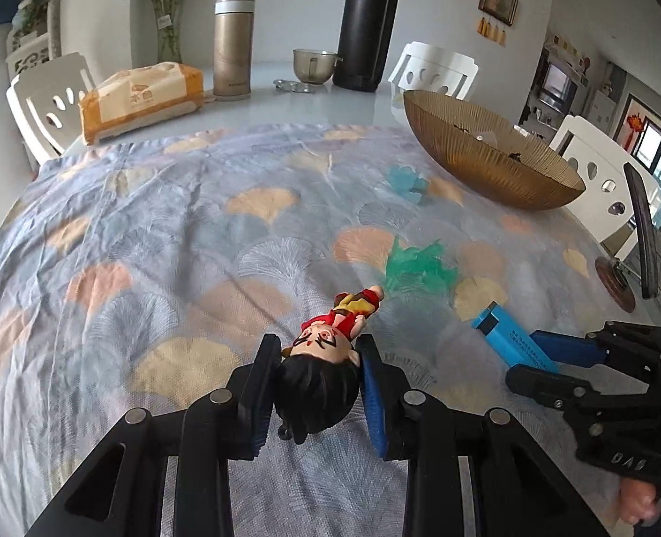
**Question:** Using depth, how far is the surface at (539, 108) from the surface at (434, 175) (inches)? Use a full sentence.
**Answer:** The surface at (434, 175) lies at a distance from the surface at (539, 108) of about 171.5 inches.

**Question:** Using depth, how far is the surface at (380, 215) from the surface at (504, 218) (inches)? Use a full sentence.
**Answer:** The surface at (504, 218) lies at a distance from the surface at (380, 215) of about 6.1 inches.

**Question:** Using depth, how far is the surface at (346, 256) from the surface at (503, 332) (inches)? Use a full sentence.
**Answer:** The surface at (503, 332) lies at a distance from the surface at (346, 256) of about 4.5 inches.

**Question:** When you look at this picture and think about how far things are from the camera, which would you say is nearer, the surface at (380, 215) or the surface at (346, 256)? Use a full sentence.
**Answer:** The surface at (380, 215) and the surface at (346, 256) differ in depth, and the closer of them is the surface at (346, 256).

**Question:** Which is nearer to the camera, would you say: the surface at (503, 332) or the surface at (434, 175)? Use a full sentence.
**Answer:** Checking the surface at (503, 332) against the surface at (434, 175), the one with less depth is the surface at (503, 332).

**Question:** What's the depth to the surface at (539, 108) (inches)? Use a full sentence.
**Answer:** Measured from the camera, the surface at (539, 108) is 109.9 inches away.

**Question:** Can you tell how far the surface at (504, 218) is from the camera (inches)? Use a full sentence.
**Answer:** The surface at (504, 218) is at a depth of 10.7 inches.

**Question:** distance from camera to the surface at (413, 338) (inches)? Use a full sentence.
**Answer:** The camera sees the surface at (413, 338) at a depth of 6.2 inches.

